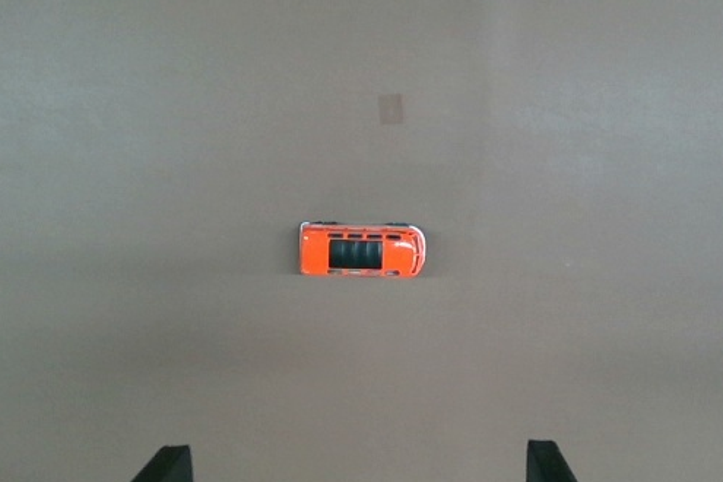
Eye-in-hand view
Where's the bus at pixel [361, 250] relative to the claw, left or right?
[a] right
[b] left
b
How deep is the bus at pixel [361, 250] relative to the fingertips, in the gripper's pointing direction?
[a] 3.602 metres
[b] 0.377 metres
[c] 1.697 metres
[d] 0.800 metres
b
